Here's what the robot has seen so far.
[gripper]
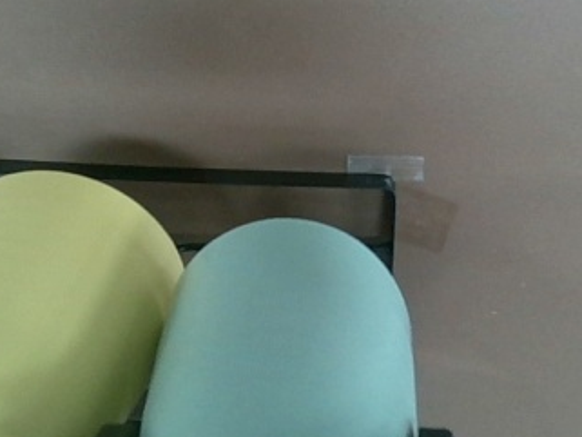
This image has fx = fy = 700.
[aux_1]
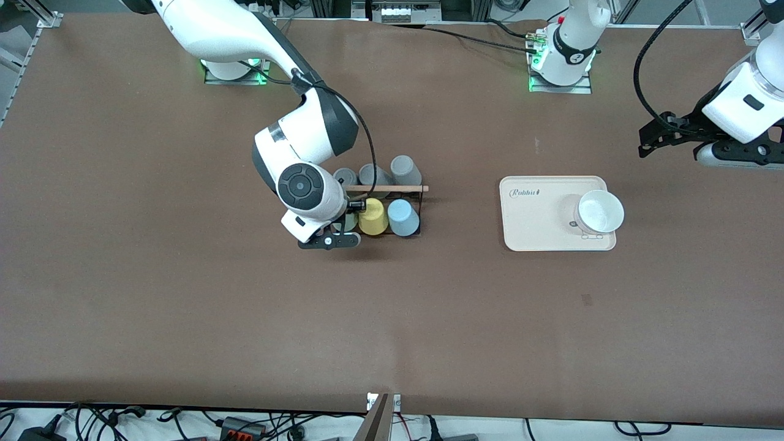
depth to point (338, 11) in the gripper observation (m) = 0.256
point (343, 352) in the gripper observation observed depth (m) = 0.151
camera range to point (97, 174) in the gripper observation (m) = 0.288
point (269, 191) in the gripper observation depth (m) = 0.284
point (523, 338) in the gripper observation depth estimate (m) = 0.302
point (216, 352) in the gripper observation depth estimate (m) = 0.149
